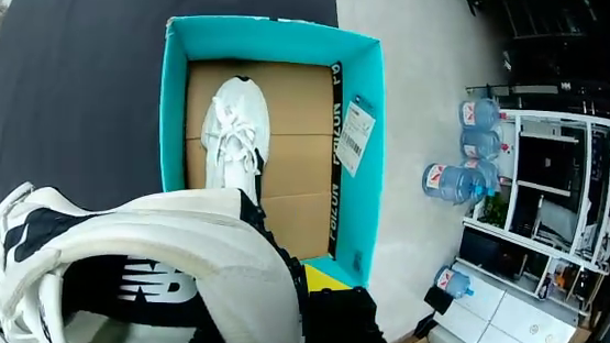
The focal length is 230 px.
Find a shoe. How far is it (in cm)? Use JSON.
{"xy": [236, 120], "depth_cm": 29.4}
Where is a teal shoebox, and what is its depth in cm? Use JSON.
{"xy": [204, 37], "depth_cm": 25.4}
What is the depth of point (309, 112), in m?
0.415
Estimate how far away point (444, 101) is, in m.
1.585
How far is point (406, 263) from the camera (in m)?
1.730
